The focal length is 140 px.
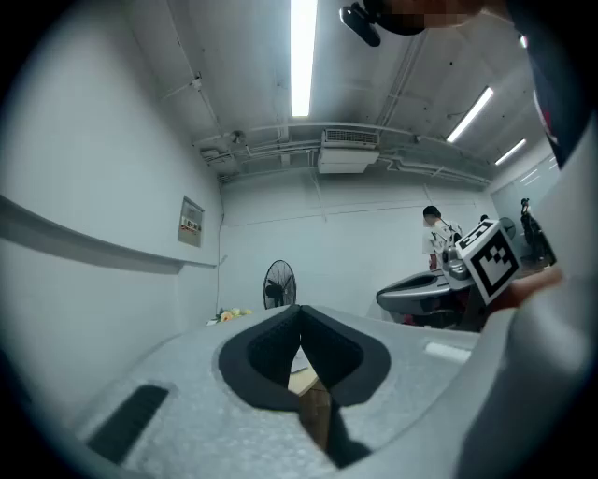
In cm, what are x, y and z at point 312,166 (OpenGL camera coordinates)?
(25.1, 135.1, -252.2)

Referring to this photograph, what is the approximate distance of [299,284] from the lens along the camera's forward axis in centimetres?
204.9

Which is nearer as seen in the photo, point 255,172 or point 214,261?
point 214,261

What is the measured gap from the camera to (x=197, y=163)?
1633 millimetres

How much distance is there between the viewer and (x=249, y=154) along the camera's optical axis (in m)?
2.010

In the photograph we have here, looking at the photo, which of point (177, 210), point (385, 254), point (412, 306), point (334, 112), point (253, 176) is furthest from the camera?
point (253, 176)

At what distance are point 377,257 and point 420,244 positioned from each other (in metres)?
1.075

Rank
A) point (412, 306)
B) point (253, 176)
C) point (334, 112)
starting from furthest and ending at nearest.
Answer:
point (253, 176), point (334, 112), point (412, 306)

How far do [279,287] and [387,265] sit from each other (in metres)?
1.819

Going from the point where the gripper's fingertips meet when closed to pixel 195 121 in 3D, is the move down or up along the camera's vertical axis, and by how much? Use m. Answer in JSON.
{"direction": "up", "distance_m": 1.496}

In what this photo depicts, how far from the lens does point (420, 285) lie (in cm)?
15.8

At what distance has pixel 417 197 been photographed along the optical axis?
8.482 feet

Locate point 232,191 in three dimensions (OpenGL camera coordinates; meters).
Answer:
(-1.262, 0.857, -2.442)

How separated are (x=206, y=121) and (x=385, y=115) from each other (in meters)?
2.591

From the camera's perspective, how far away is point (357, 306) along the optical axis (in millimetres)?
1985

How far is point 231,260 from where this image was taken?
210.4cm

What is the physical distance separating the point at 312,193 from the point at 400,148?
2027 millimetres

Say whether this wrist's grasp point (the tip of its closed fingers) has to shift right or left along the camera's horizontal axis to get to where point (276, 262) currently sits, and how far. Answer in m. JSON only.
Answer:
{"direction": "left", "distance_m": 0.290}

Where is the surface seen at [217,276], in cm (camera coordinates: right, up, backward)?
(-131.2, -63.3, -203.0)

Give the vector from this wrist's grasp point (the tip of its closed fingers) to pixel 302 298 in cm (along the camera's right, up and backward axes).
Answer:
(3.5, -86.8, -188.3)

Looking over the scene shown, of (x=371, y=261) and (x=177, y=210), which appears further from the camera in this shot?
(x=371, y=261)

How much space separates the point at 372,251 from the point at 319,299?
3.925 ft

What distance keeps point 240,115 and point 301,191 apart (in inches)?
60.03

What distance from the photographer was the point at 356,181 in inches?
101.58

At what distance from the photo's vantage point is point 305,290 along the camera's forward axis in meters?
2.030

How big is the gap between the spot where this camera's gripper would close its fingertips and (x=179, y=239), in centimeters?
178.1

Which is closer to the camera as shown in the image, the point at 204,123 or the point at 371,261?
the point at 204,123
